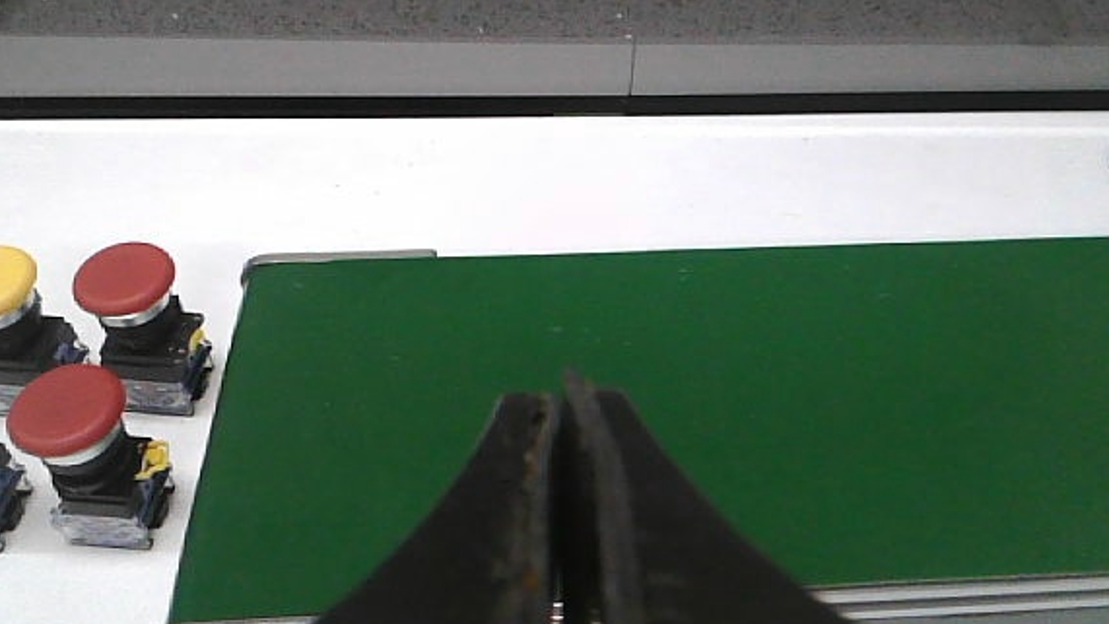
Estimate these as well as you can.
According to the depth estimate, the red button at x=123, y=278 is 37.6 cm from the camera.
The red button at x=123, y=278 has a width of 3.7 cm.
